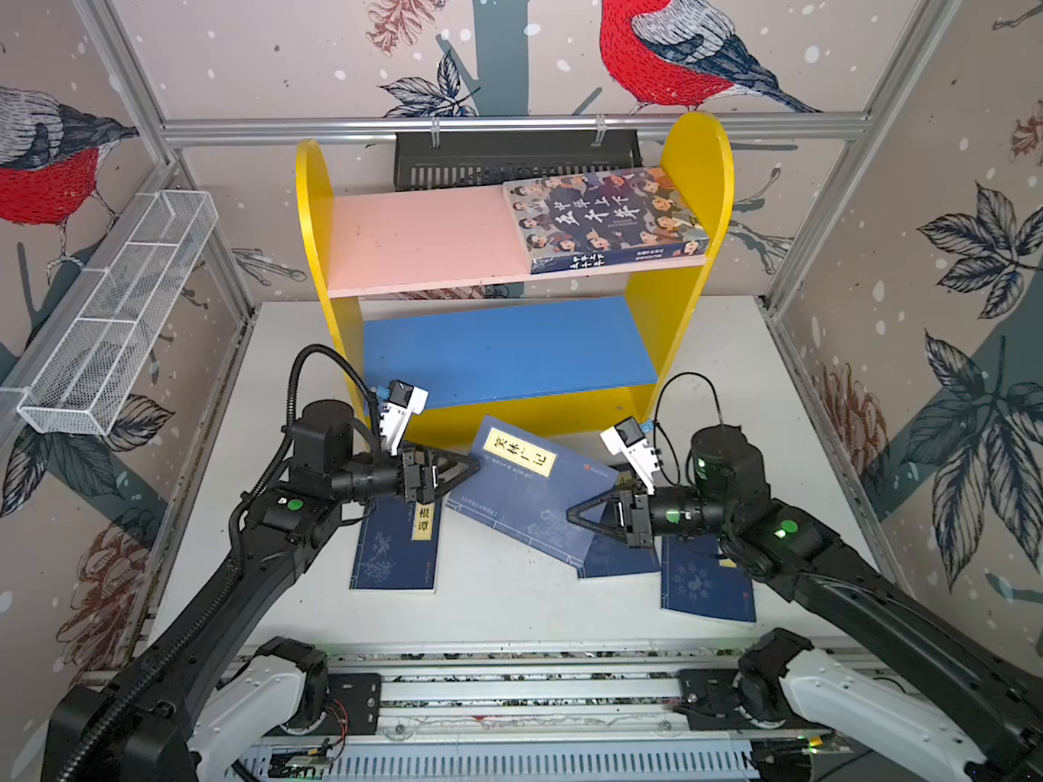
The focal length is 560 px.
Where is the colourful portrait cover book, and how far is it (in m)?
(616, 217), 0.734 m
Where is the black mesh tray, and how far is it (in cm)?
(459, 160), 96.2 cm
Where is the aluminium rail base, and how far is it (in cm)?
(514, 712), 74.6 cm
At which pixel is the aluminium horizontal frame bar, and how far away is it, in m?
(187, 130), 0.926 m
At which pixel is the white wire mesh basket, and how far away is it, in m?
(86, 379), 0.715 m
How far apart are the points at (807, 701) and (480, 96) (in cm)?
94.5
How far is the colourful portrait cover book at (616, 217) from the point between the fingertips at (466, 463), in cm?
38.0
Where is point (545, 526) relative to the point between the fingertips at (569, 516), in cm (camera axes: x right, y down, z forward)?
-3.1, 1.1, -0.6
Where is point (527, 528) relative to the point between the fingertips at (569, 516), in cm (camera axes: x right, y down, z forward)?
-5.3, 1.5, 0.1
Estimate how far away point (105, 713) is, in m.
0.391
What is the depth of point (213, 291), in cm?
116.1
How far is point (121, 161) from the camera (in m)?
0.876
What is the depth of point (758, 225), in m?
1.123
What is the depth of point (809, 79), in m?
0.896
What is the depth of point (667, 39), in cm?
86.6
